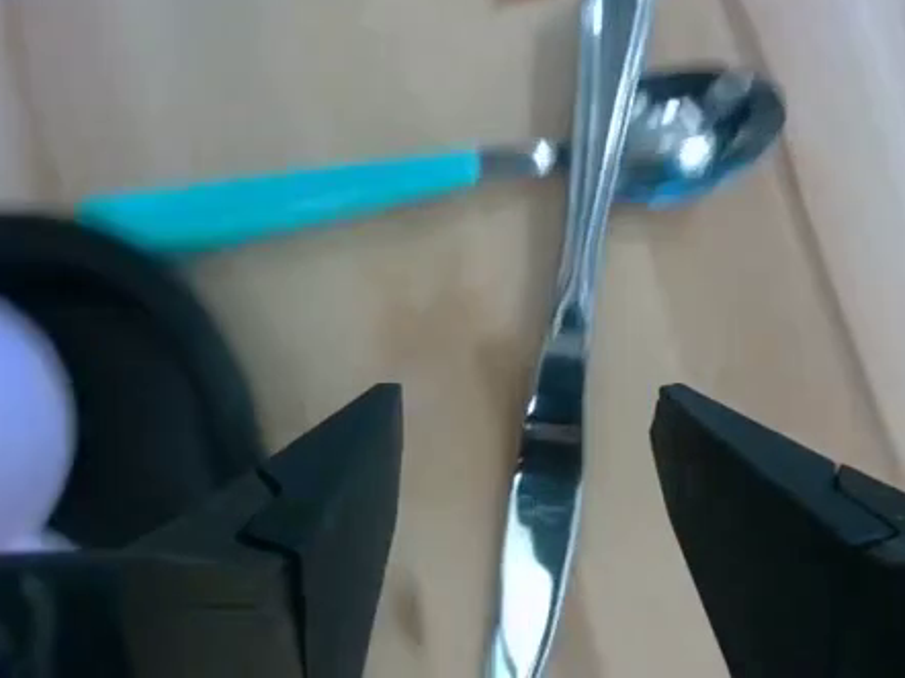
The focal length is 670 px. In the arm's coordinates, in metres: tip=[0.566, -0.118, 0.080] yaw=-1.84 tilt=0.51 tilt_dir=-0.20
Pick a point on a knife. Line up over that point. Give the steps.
Knife: at (559, 384)
Where the gripper would land: (529, 415)
Offset right in the image ~ 0.009 m
Offset up in the image ~ 0.009 m
Image right, in the arm's axes = (cos(yaw), sin(yaw)) = (cos(-1.84), sin(-1.84)) = (-0.266, -0.964)
Image up, in the arm's axes = (-sin(yaw), cos(yaw)) = (0.964, -0.266)
Move = offset right * image right + offset up * image up = 0.009 * (-0.266, -0.964) + 0.009 * (0.964, -0.266) = (0.006, -0.011) m
Target = tip + move = (0.566, -0.118) + (0.006, -0.011) = (0.572, -0.129) m
Length of the move = sqrt(0.006**2 + (-0.011)**2) = 0.013 m
Lined up before moving (within 0.02 m)? 0.013 < 0.02, so yes
